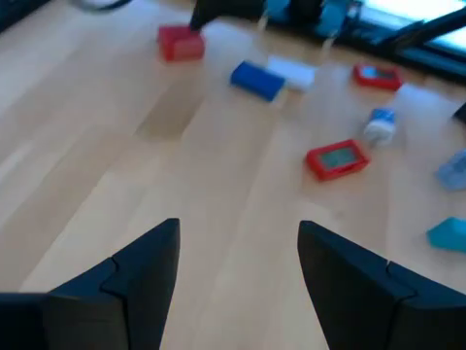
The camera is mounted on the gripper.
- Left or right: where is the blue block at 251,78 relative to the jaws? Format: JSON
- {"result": "right"}
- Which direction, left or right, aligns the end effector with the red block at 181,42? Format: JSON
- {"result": "left"}
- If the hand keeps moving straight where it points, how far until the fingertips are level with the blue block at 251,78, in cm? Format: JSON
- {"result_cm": 33}
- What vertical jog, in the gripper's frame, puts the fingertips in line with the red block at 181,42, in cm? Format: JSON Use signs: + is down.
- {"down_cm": -8}
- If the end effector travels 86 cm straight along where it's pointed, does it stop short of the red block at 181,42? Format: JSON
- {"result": false}
